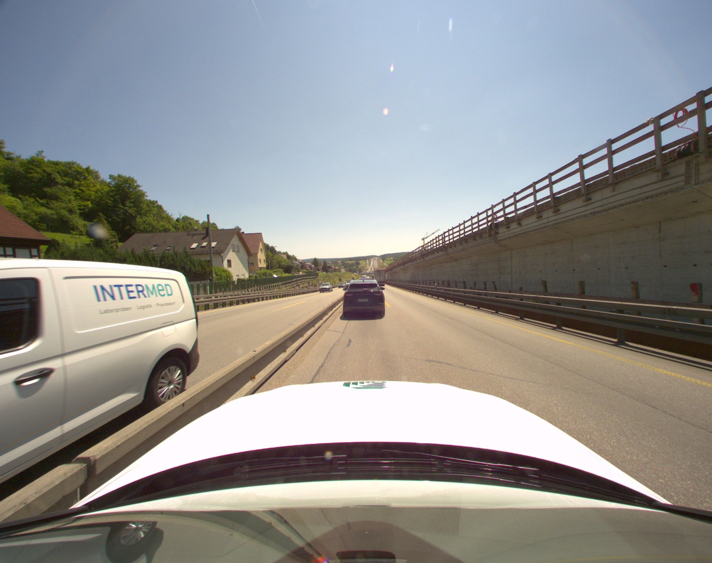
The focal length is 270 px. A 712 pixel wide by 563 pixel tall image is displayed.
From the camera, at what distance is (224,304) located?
15.6ft

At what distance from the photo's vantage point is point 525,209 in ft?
45.1

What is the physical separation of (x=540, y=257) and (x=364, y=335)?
39.9 ft

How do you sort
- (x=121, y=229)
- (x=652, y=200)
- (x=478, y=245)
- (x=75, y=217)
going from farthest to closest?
(x=121, y=229) → (x=75, y=217) → (x=478, y=245) → (x=652, y=200)

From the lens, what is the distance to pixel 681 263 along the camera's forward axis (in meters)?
8.03

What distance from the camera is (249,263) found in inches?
2181

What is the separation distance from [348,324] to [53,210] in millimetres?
67281

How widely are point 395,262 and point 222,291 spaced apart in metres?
70.8

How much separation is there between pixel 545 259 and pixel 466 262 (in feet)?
35.1

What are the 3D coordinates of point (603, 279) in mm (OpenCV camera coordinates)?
(9722, -28, 10658)

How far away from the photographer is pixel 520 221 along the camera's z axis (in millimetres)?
14206

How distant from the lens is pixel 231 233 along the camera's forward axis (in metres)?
46.6

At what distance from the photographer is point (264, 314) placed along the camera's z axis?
1326 cm

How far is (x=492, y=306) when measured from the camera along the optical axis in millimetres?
14269

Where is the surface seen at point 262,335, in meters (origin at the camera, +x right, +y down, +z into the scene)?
(-2.96, 1.64, 8.01)

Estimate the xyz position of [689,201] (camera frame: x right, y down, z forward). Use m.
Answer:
(9.01, -2.12, 7.31)

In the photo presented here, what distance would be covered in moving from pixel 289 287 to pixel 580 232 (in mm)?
31986

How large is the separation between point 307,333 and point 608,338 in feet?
24.9

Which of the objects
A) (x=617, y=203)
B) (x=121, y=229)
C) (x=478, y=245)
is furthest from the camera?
(x=121, y=229)

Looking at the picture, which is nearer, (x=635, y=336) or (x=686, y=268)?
(x=635, y=336)

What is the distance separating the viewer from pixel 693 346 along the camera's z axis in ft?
17.7

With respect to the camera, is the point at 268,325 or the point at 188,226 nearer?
the point at 268,325

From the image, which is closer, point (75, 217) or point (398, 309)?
point (398, 309)
